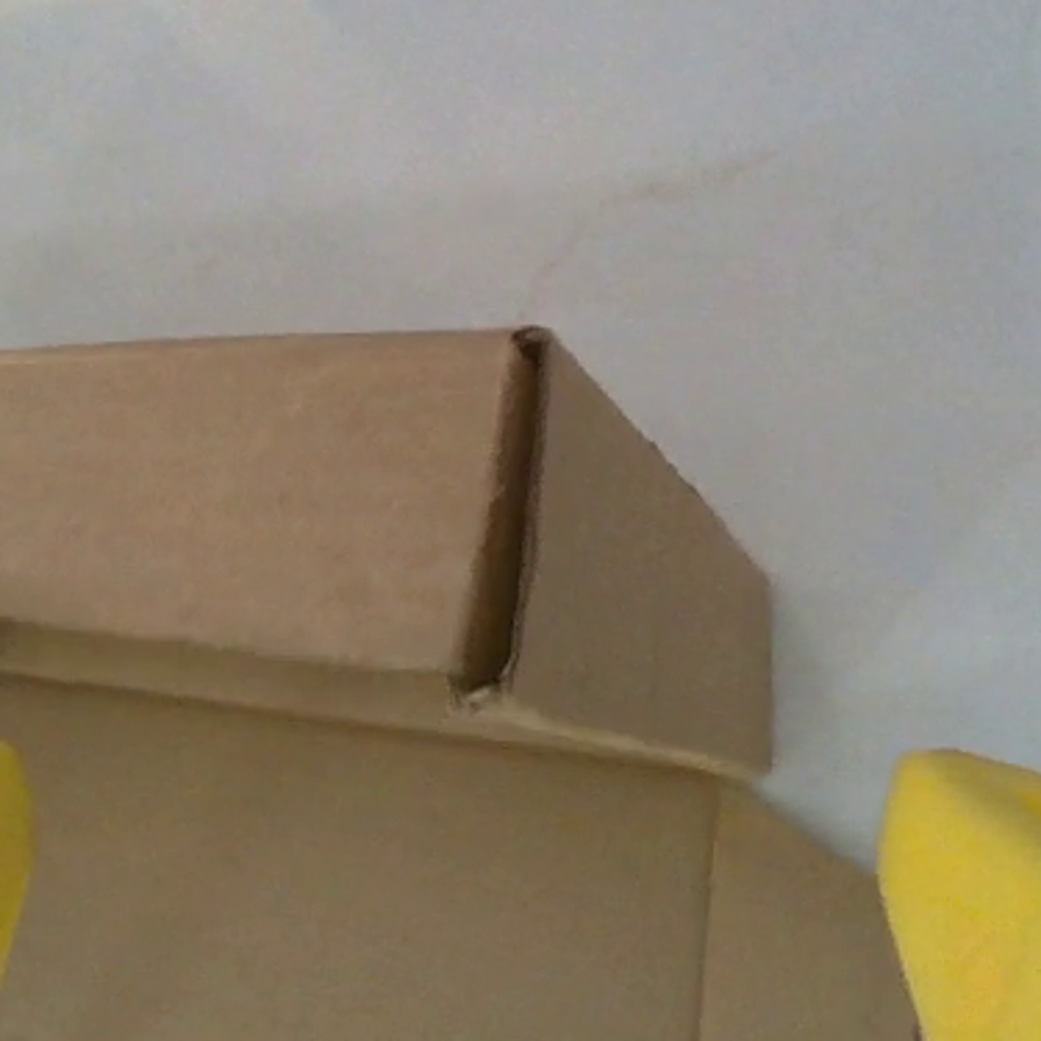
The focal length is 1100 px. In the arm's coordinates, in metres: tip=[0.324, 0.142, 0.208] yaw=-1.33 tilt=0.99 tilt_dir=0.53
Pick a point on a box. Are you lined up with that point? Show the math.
Box: pixel (367, 656)
Spot straight below the gripper: (784, 896)
Error right in the image: about -0.027 m
Error up in the image: about 0.023 m
Image right, in the arm's axes = (cos(yaw), sin(yaw)) = (cos(-1.33), sin(-1.33)) = (0.238, -0.971)
Image up, in the arm's axes = (-sin(yaw), cos(yaw)) = (0.971, 0.238)
Move = error right * image right + error up * image up = -0.027 * (0.238, -0.971) + 0.023 * (0.971, 0.238) = (0.016, 0.032) m
Target = tip + move = (0.324, 0.142) + (0.016, 0.032) = (0.340, 0.174) m
Distance to move = sqrt(0.016^2 + 0.032^2) = 0.036 m
Lined up (within 0.02 m)? 0.036 >= 0.02, so no
